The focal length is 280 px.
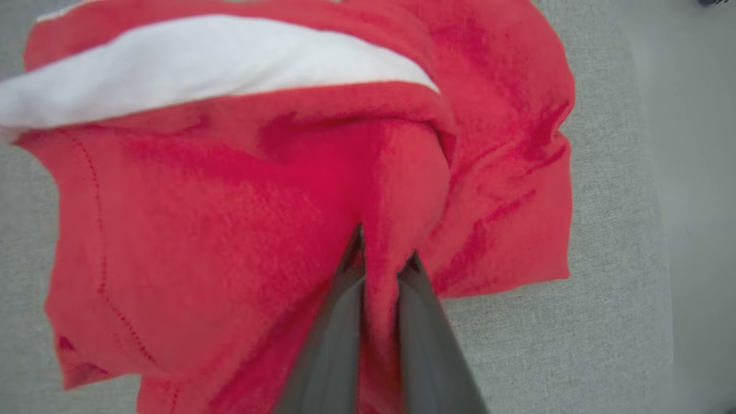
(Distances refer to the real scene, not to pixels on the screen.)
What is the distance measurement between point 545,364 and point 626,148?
113 mm

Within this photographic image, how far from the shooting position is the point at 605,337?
13.5cm

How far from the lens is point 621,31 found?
0.441ft

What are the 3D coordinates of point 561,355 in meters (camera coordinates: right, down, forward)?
(0.094, 0.074, 0.134)

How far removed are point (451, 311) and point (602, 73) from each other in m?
0.135

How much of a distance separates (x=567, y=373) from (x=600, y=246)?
64mm

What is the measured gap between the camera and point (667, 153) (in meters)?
0.137

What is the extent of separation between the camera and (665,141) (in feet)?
0.448

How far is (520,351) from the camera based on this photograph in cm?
13.3

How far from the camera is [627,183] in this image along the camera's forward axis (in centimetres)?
13.5

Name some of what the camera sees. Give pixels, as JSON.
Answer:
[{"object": "garment", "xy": [230, 218]}]

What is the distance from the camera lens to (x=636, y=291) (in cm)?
13.6

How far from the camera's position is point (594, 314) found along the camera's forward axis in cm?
13.5

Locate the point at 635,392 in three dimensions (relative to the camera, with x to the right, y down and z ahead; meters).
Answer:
(0.138, 0.097, 0.136)

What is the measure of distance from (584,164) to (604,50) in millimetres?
58
